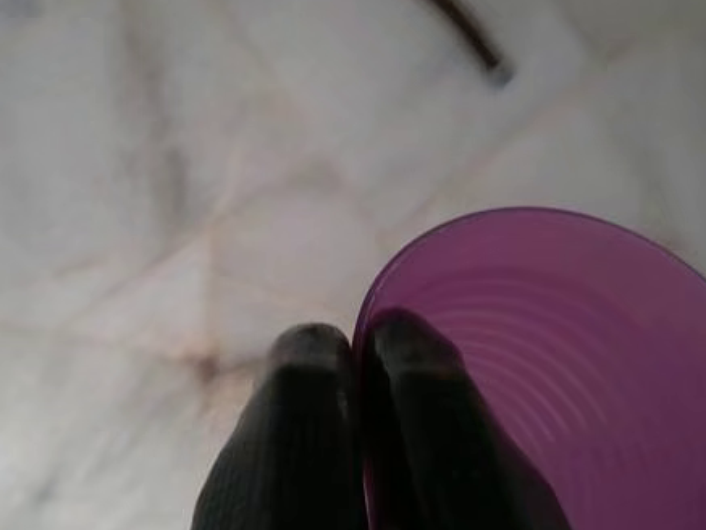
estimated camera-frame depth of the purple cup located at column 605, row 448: 14 cm
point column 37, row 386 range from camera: 66 cm
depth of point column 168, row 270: 67 cm
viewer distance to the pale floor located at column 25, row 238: 68 cm
